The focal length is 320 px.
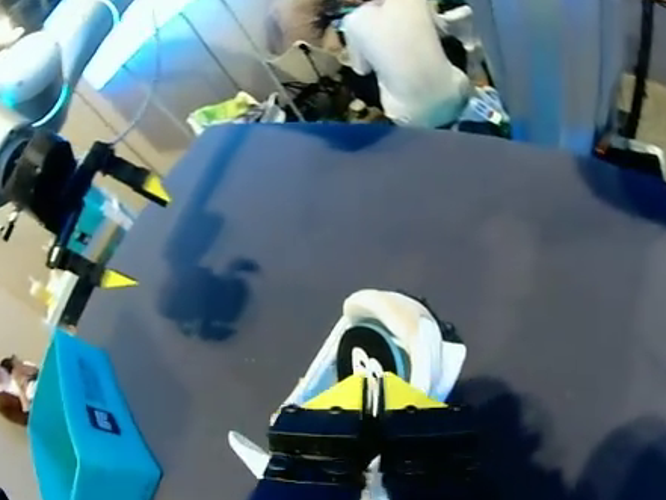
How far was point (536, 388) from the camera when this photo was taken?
0.210 metres

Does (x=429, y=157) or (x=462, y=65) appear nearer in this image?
(x=429, y=157)

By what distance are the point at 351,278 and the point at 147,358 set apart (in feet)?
1.317

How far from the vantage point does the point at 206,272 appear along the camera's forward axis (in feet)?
1.646

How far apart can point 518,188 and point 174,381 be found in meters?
0.538

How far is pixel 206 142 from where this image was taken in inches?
33.09

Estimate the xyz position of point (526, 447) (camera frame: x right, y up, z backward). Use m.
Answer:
(0.152, -0.164, -0.189)

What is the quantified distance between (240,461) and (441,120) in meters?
1.417

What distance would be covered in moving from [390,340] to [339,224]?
0.235m

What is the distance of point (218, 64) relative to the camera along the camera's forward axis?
174.4cm

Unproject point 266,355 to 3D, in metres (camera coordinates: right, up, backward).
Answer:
(-0.081, -0.124, -0.360)

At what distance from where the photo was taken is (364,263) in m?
0.363

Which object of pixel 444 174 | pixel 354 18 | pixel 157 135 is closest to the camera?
pixel 444 174

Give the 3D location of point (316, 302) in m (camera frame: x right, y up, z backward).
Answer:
(-0.020, -0.061, -0.367)

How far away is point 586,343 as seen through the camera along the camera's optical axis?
20.4cm

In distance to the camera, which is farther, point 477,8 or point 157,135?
point 157,135

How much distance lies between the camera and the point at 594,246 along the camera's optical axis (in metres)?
0.239

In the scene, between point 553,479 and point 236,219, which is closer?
point 553,479

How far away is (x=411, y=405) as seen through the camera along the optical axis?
0.273 feet

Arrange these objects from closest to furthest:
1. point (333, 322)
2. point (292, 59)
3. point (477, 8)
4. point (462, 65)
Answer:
point (333, 322) → point (477, 8) → point (462, 65) → point (292, 59)

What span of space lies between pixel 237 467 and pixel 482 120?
1.149m

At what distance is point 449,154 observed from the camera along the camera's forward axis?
39.0 centimetres

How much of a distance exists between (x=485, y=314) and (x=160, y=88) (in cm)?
214.8
